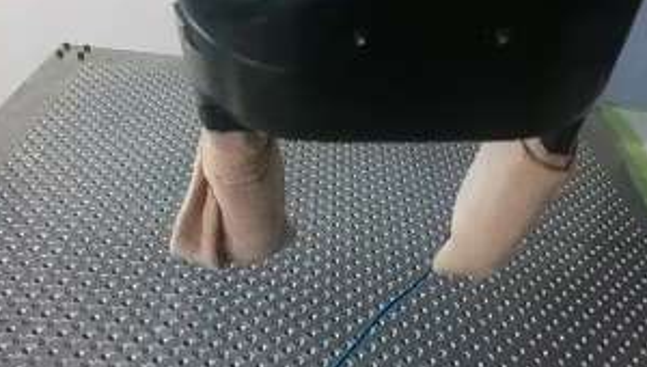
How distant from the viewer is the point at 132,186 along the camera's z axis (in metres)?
0.711

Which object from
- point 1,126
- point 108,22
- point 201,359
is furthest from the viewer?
point 108,22

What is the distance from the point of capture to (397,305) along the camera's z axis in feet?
1.936

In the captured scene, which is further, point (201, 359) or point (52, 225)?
point (52, 225)

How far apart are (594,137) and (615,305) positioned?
0.363 meters

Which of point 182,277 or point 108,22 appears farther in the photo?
point 108,22

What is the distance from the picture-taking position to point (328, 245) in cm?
65.6

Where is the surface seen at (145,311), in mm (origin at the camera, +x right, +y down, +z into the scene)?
(-150, 109, 554)

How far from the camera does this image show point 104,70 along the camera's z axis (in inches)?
37.51

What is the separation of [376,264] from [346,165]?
0.617 ft

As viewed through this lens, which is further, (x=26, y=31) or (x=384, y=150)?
(x=26, y=31)

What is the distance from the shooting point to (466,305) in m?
0.599

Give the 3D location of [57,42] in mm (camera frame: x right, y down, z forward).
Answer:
(-570, -302, 1428)

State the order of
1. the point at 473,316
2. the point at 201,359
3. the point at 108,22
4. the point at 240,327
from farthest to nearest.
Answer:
the point at 108,22
the point at 473,316
the point at 240,327
the point at 201,359

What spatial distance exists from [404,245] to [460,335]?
0.421 ft

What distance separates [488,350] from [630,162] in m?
0.442

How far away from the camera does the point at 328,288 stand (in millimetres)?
601

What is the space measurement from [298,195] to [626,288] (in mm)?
349

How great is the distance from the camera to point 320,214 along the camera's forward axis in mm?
700

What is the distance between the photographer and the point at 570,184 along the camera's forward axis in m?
0.802

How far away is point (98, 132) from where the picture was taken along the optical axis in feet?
2.623

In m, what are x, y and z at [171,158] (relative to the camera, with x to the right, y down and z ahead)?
(-0.176, -0.029, 0.764)

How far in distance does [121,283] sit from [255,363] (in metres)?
0.150
